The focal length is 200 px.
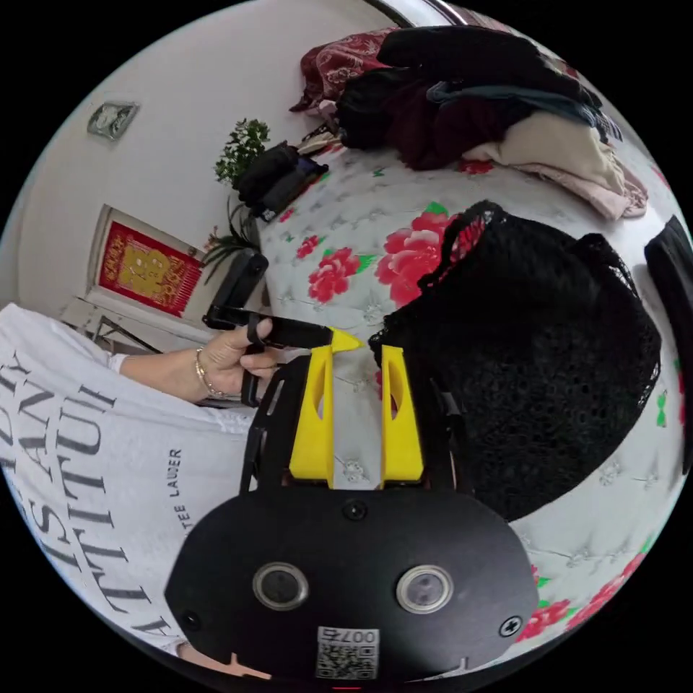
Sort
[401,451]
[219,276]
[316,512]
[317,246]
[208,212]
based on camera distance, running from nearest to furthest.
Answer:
[316,512] < [401,451] < [317,246] < [208,212] < [219,276]

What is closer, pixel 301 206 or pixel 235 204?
pixel 301 206

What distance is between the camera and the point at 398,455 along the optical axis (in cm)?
6.3

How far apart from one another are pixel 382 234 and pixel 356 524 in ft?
1.497

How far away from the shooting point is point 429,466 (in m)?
0.059

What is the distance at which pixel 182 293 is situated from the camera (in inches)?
64.37

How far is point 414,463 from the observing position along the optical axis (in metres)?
0.060

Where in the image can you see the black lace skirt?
(534, 361)

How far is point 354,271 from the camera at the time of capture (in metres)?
0.397

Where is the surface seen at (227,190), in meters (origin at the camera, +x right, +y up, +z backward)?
(-0.868, 1.183, -1.035)

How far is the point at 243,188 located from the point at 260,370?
87.1 centimetres

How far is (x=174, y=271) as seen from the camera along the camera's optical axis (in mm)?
1454

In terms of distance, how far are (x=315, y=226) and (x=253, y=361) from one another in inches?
20.39

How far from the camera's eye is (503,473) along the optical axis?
6.43 inches

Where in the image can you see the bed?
(346, 216)

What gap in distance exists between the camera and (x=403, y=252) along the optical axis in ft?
1.115

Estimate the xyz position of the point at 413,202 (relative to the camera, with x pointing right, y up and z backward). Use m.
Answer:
(0.151, 0.332, -0.358)

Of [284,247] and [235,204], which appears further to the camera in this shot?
[235,204]

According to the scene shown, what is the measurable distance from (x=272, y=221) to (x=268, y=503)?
1.018 meters
